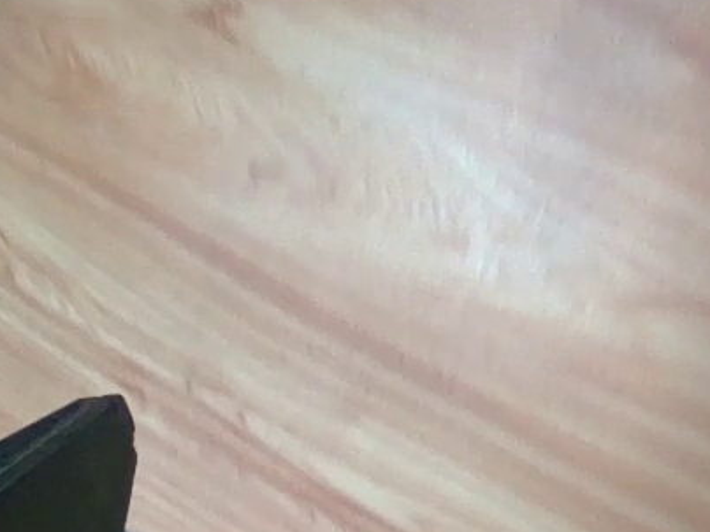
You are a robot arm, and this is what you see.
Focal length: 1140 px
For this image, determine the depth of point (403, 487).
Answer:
It's 0.375 m away.
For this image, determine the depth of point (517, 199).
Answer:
It's 0.333 m away.
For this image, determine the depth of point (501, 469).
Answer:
It's 0.354 m away.
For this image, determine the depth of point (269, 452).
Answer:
It's 0.403 m away.
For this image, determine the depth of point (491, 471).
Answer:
It's 0.356 m away.
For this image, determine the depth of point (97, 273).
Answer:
It's 0.431 m away.
